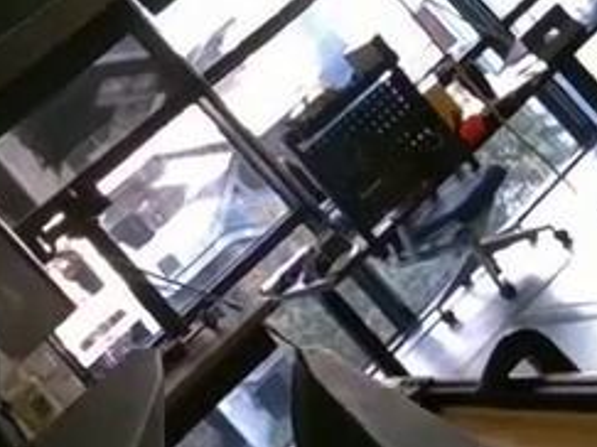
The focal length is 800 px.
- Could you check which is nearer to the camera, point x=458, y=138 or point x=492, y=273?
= point x=458, y=138
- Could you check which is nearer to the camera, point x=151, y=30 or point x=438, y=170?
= point x=438, y=170
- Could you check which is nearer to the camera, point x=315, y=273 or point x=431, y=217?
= point x=315, y=273
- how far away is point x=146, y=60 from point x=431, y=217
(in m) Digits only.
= 1.48
